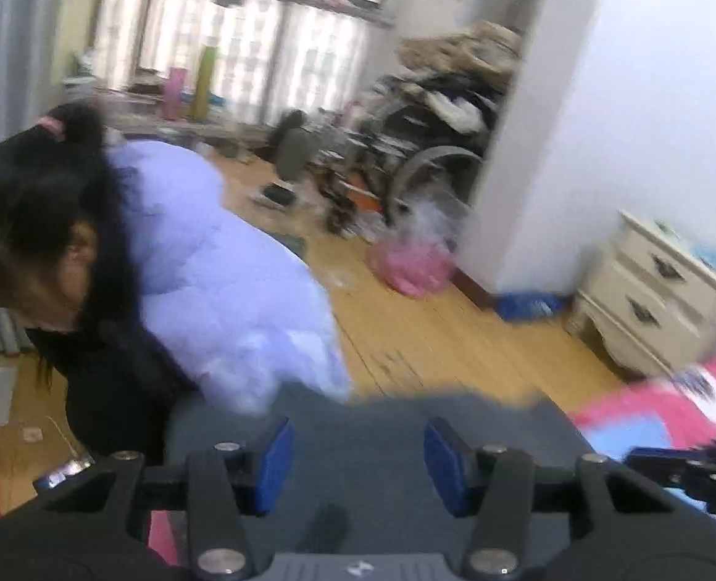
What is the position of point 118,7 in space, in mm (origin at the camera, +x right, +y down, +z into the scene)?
(-1311, -1603, 1970)

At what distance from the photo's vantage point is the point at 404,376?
4.408 feet

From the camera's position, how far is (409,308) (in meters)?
1.668

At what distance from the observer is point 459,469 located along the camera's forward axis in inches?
3.92

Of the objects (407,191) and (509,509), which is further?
(407,191)

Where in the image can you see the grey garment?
(386,453)

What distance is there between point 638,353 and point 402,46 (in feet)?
5.336

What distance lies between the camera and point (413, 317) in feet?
5.347

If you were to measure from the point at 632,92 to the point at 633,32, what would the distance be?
0.758ft

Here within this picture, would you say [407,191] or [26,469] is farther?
[407,191]

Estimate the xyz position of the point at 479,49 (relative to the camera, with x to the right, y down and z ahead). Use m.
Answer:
(0.464, -0.931, 1.567)

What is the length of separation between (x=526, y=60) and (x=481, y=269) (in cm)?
83.2

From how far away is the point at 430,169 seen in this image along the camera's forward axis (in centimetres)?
181.5

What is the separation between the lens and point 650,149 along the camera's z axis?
1473 mm

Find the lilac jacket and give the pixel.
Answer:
(207, 268)

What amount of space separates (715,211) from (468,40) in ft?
4.037

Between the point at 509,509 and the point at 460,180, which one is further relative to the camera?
the point at 460,180

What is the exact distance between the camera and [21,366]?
866 millimetres

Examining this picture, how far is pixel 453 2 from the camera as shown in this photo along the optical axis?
2111 mm
